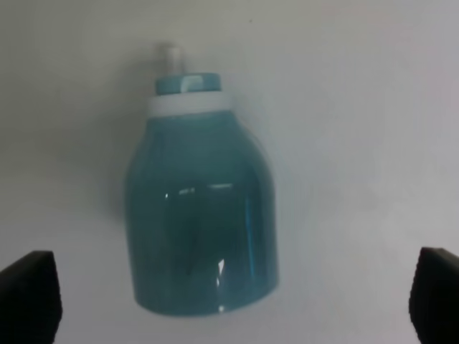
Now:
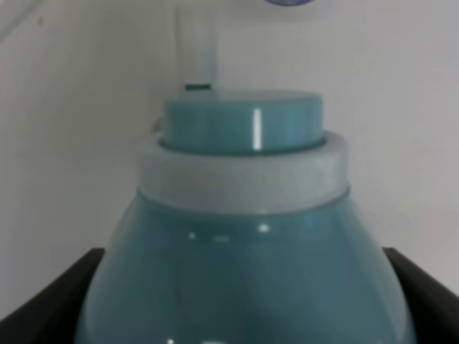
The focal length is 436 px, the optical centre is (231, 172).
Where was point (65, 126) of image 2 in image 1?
out of view
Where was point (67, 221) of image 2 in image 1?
out of view
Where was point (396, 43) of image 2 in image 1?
out of view
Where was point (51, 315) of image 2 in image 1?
on the gripper
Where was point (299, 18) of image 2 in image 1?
out of view
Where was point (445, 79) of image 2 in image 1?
[36, 11]
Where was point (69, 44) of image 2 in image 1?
out of view
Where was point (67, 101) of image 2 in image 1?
out of view
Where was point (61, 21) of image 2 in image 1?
out of view
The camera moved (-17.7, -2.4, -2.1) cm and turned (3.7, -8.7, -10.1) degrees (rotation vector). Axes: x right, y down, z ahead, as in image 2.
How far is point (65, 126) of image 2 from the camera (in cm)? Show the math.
Match in image 1: out of view, so can't triangulate
Depth by eye ≈ 30.3 cm
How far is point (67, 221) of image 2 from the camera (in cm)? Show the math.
Match in image 1: out of view, so can't triangulate
Depth by eye ≈ 30.5 cm
